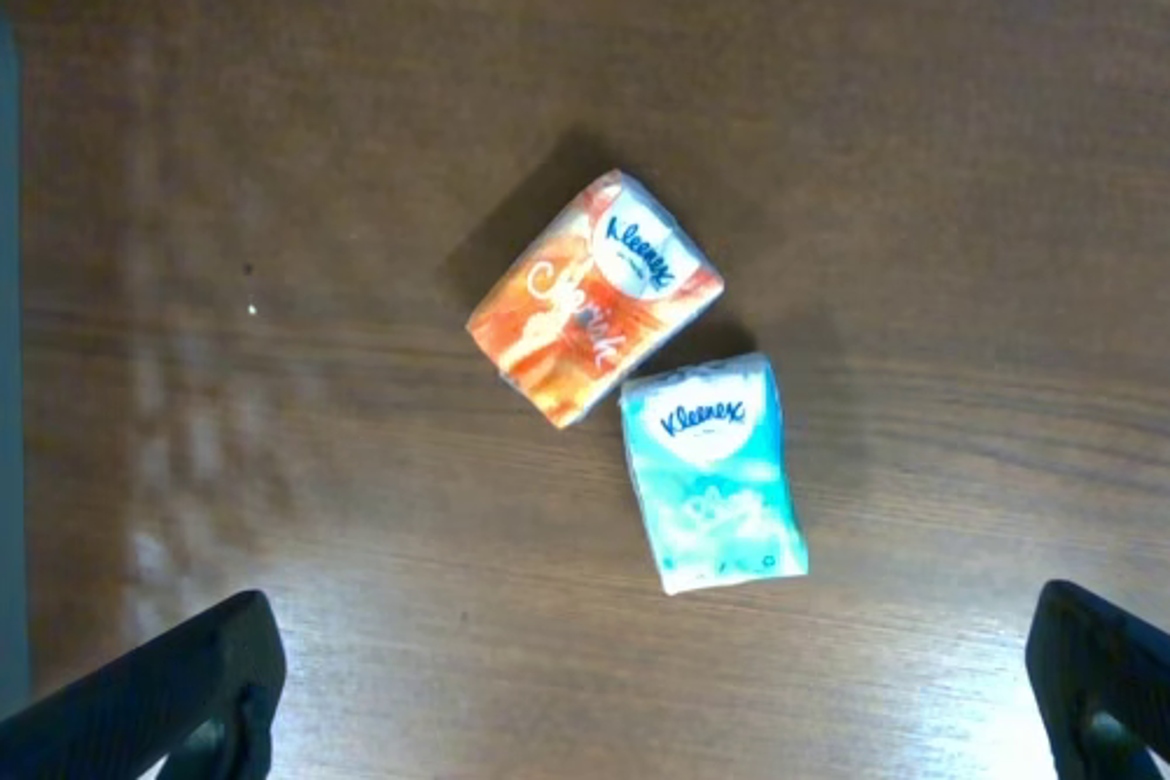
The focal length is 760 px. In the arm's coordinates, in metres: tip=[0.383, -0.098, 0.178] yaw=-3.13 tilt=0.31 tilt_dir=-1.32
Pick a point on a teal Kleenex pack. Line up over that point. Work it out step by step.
Teal Kleenex pack: pixel (701, 414)
Spot straight below the gripper: (695, 388)
Offset right in the image ≈ 0.002 m
Offset up in the image ≈ -0.009 m
Image right, in the arm's axes = (cos(yaw), sin(yaw)) = (cos(-3.13), sin(-3.13)) = (-1.000, -0.012)
Image up, in the arm's axes = (-sin(yaw), cos(yaw)) = (0.012, -1.000)
Move = offset right · image right + offset up · image up = 0.002 · (-1.000, -0.012) + (-0.009) · (0.012, -1.000) = (-0.002, 0.009) m
New position = tip + move = (0.383, -0.098) + (-0.002, 0.009) = (0.381, -0.089) m
Distance to move = √((-0.002)² + 0.009²) = 0.009 m
Already lined up (within 0.02 m)? 0.009 < 0.02, so yes
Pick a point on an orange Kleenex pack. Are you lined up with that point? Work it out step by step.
Orange Kleenex pack: pixel (608, 286)
Spot straight below the gripper: (695, 388)
Offset right in the image ≈ -0.030 m
Offset up in the image ≈ 0.033 m
Image right, in the arm's axes = (cos(yaw), sin(yaw)) = (cos(-3.13), sin(-3.13)) = (-1.000, -0.012)
Image up, in the arm's axes = (-sin(yaw), cos(yaw)) = (0.012, -1.000)
Move = offset right · image right + offset up · image up = -0.030 · (-1.000, -0.012) + 0.033 · (0.012, -1.000) = (0.030, -0.033) m
New position = tip + move = (0.383, -0.098) + (0.030, -0.033) = (0.413, -0.131) m
Distance to move = √(0.030² + (-0.033)²) = 0.045 m
Lined up (within 0.02 m)? 0.045 ≥ 0.02, so no
